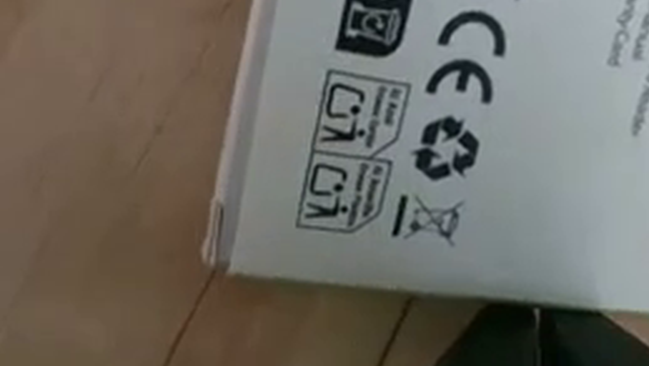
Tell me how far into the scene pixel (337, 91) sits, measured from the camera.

Its depth is about 8.6 centimetres.

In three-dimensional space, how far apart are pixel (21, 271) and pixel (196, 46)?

My estimate is 3.1 centimetres.

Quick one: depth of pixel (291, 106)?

Approximately 8.7 centimetres.

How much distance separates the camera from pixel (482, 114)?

About 8.6 centimetres.

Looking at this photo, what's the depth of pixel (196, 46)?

Estimated at 9.8 centimetres.

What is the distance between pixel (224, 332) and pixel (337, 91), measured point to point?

Somewhere around 3.1 centimetres.

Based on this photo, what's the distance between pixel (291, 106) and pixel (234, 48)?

Best guess: 1.6 centimetres.

